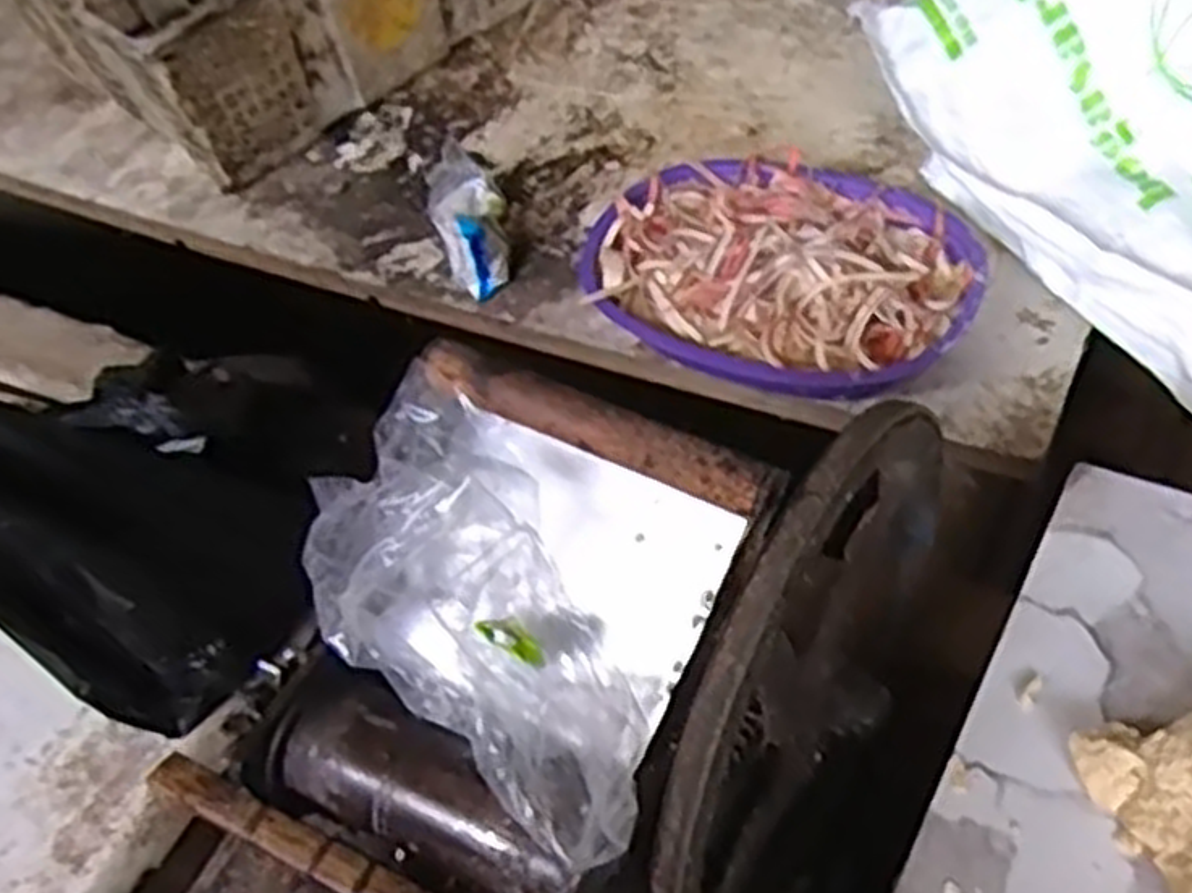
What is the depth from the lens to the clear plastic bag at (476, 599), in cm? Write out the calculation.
Opposite edges: (319, 504), (634, 809)
Physical size across the line of sight ≈ 18.6 cm
Size in pixels = sqrt((634 - 319)^2 + (809 - 504)^2) = 438 px
Focal length ≈ 1140 px
Depth = focal length * physical size / size in pixels = 1140 * 18.6 / 438 = 48.4 cm
